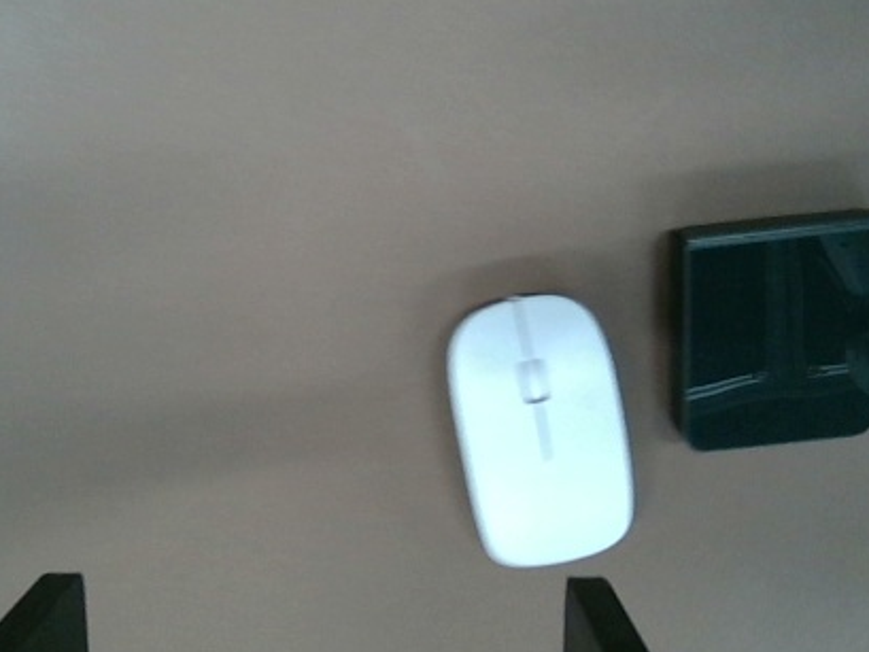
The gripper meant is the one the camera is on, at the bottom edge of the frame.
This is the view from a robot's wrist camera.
For the tool tip to get to the white mouse, move it 3 inches right, 1 inch up and 5 inches forward.
